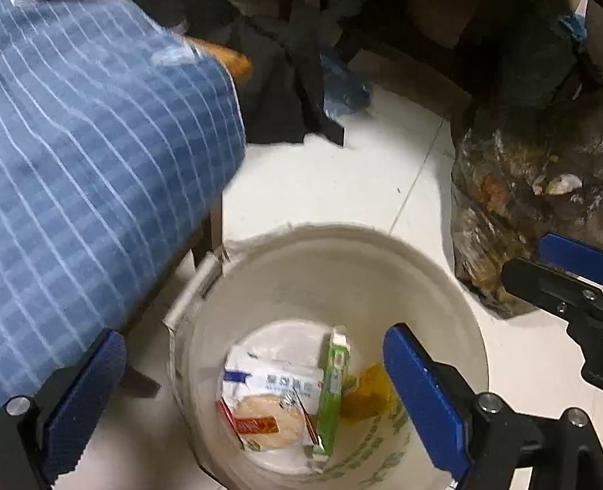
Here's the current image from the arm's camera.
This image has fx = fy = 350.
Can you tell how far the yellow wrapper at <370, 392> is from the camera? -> about 38.5 centimetres
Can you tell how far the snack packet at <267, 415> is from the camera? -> about 36.1 centimetres
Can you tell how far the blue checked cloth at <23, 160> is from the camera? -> about 13.1 centimetres
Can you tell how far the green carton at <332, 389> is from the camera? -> about 41.6 centimetres
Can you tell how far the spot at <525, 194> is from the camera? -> about 60.0 centimetres
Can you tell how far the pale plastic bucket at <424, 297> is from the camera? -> about 32.7 centimetres
